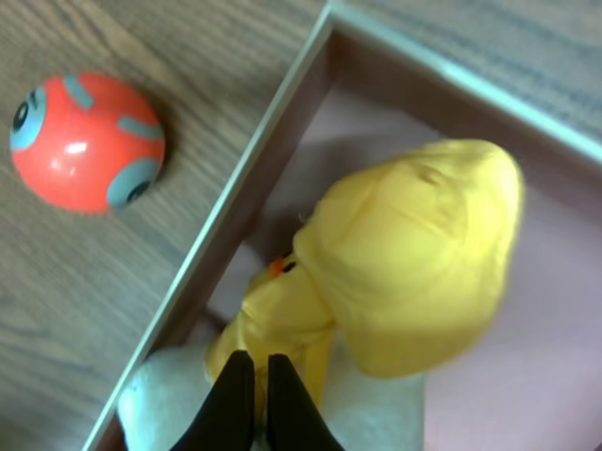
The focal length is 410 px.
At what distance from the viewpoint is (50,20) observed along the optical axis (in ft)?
0.609

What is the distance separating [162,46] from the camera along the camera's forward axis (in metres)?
0.183

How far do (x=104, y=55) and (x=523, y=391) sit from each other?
0.251m

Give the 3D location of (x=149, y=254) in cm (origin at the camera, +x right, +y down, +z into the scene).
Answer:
(-7.8, 1.5, 20.2)

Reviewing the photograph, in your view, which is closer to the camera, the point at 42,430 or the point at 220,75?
the point at 220,75

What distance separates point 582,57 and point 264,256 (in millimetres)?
153

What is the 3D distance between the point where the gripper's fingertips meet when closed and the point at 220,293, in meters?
0.111

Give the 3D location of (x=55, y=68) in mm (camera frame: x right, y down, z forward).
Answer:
(-121, -78, 189)

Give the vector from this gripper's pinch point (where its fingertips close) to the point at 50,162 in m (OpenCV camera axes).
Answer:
(-0.080, -0.057, 0.044)

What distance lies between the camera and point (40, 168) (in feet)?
0.459

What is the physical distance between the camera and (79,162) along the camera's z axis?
0.458ft

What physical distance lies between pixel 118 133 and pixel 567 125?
0.581 feet

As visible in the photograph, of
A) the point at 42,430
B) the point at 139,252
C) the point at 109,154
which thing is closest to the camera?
the point at 109,154

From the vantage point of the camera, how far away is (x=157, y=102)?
188mm

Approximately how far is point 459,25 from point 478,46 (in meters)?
0.012

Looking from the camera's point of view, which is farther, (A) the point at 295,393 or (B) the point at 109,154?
(B) the point at 109,154

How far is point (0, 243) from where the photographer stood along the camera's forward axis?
0.210 meters

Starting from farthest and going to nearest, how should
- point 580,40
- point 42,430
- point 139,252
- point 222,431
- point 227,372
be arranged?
1. point 42,430
2. point 139,252
3. point 580,40
4. point 227,372
5. point 222,431

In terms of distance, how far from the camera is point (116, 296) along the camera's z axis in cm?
20.8

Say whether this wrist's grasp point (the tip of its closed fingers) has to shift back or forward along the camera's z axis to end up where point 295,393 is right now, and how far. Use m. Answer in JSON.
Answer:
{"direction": "back", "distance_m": 0.023}

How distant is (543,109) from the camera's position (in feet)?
0.571

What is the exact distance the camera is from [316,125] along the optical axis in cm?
18.3

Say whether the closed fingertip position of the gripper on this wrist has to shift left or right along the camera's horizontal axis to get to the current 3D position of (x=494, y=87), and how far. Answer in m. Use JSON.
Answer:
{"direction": "right", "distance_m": 0.089}

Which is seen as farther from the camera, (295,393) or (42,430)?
(42,430)

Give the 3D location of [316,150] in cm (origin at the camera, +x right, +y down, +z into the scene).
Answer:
(0.7, -3.3, 18.5)

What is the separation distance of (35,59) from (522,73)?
222 mm

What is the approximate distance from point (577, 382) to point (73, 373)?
254mm
